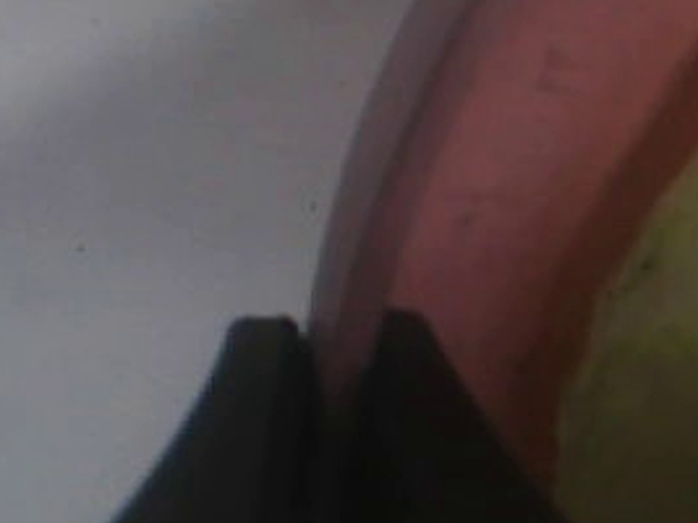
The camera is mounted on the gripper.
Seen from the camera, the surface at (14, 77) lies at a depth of 220 mm.
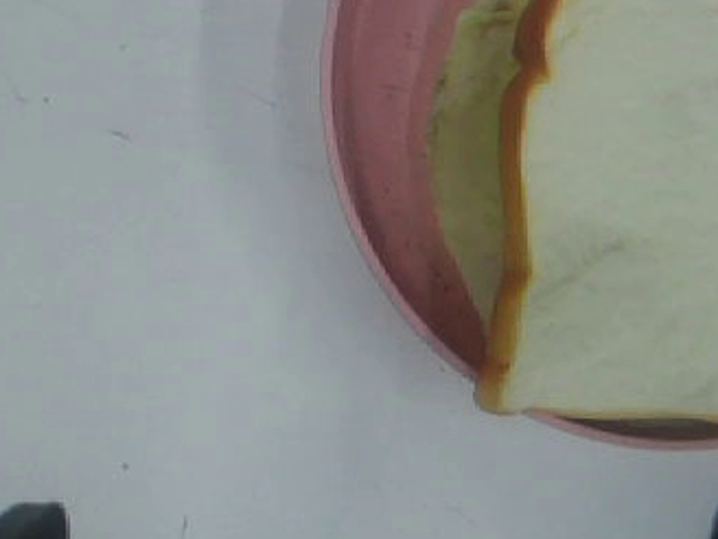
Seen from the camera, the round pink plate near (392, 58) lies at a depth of 338 mm.
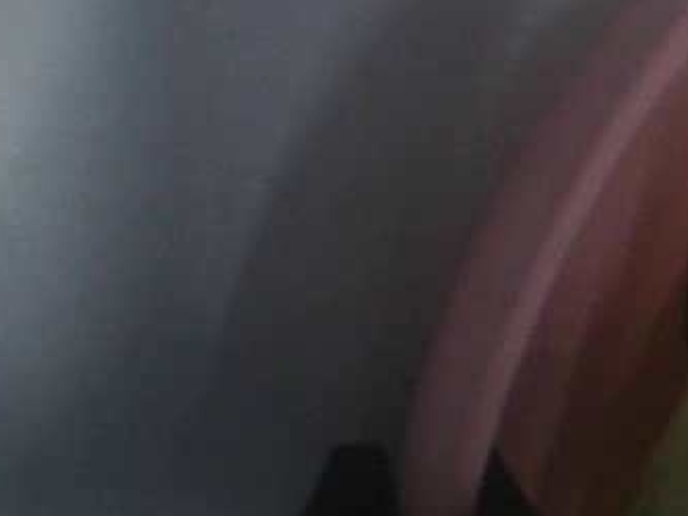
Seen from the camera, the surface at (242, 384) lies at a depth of 125 mm.
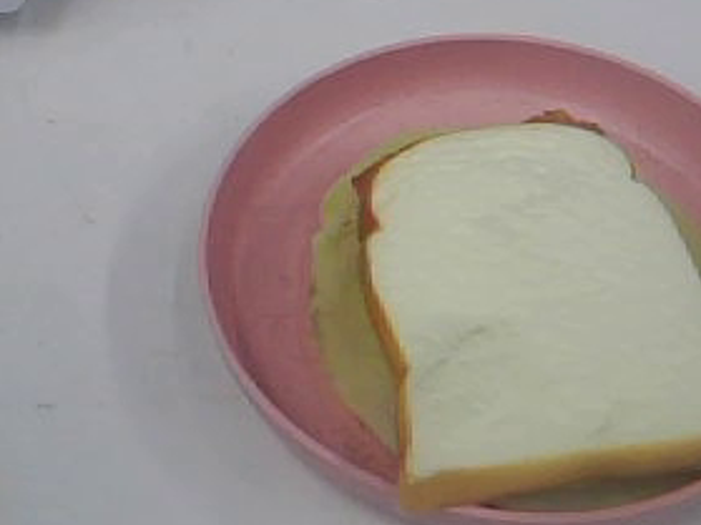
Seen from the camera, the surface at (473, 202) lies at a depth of 406 mm.
